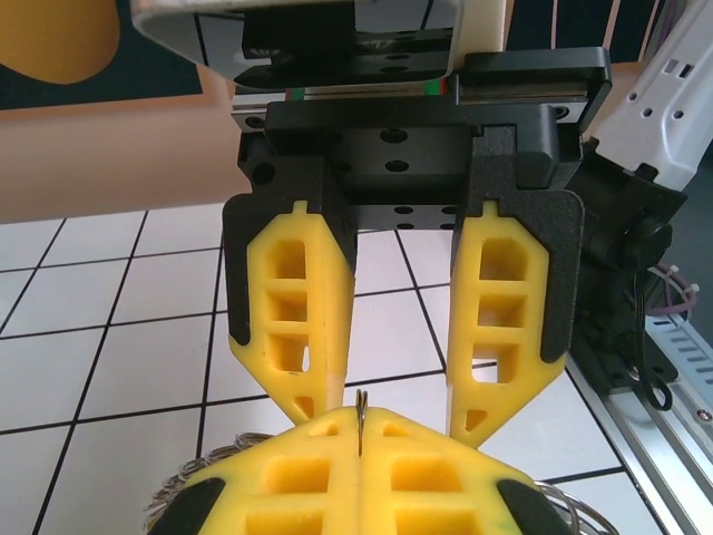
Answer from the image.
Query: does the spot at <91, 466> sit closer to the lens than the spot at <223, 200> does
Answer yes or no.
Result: Yes.
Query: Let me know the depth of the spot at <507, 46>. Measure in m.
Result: 0.565
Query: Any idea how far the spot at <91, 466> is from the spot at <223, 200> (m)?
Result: 0.411
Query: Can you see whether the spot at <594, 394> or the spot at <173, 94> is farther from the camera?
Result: spot at <173, 94>
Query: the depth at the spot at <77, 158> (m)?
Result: 0.581
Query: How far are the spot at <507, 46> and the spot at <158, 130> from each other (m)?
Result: 0.467
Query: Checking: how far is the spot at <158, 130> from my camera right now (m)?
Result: 0.574
